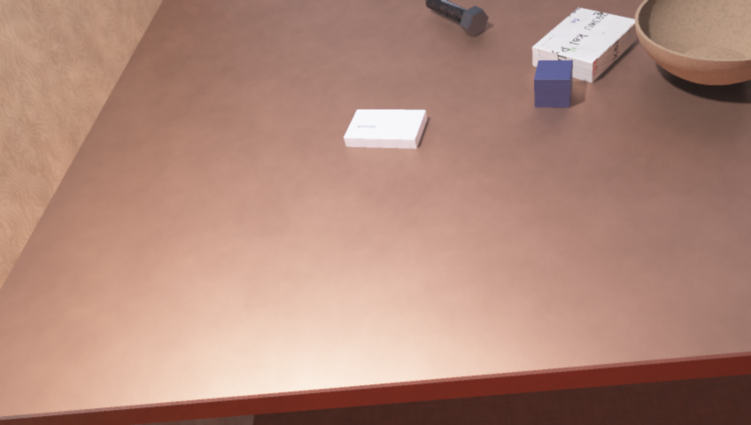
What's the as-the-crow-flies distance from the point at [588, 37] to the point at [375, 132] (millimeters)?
264 mm.
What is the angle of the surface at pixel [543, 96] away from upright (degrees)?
0°.
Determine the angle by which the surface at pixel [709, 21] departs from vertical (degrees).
46°.
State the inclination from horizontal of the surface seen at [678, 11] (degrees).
53°.
